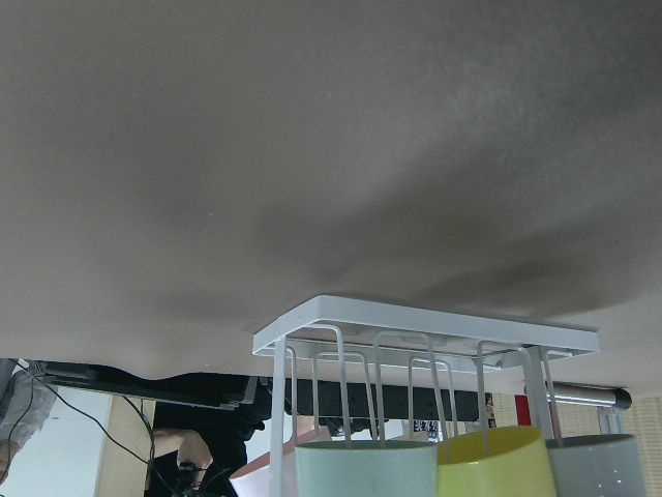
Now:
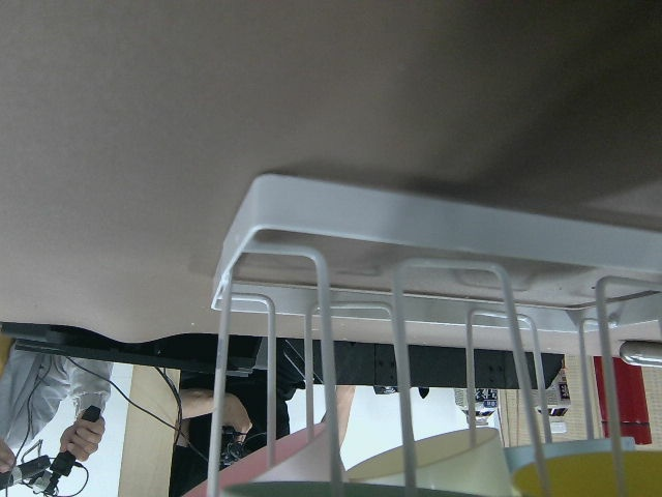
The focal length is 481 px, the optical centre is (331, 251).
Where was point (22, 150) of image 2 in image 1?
[217, 284]
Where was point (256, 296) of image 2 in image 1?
[286, 347]
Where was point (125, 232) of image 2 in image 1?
[228, 312]
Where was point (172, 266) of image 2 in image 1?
[236, 328]
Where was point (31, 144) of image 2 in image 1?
[225, 282]
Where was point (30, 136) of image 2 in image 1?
[228, 280]
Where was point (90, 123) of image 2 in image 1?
[259, 278]
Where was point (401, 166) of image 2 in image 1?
[384, 294]
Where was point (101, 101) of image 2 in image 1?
[271, 274]
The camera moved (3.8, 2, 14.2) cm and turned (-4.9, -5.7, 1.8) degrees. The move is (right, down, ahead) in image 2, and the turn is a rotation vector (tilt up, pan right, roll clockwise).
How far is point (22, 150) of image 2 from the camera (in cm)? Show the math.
Match in image 1: (217, 284)
Lens distortion: small
Without the rotation = (217, 284) rotated by (4.9, 5.7, -1.8) degrees = (267, 245)
Parallax in x = 267 − 22 = 245 px
Pixels from centre = 267 − 331 = -64 px
Depth = (focal length × move right − pixels from centre × move ahead) ÷ parallax = (481 × 3.8 − (-64) × 14.2) ÷ 245 = (1827.8 − (-908.8)) ÷ 245 = 2736.6 ÷ 245 = 11.2 cm
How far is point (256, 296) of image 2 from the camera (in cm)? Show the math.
Match in image 1: (286, 347)
Lens distortion: small
Without the rotation = (286, 347) rotated by (4.9, 5.7, -1.8) degrees = (337, 305)
Parallax in x = 337 − 256 = 81 px
Pixels from centre = 337 − 331 = 6 px
Depth = (focal length × move right − pixels from centre × move ahead) ÷ parallax = (481 × 3.8 − 6 × 14.2) ÷ 81 = (1827.8 − 85.2) ÷ 81 = 1742.6 ÷ 81 = 21.5 cm
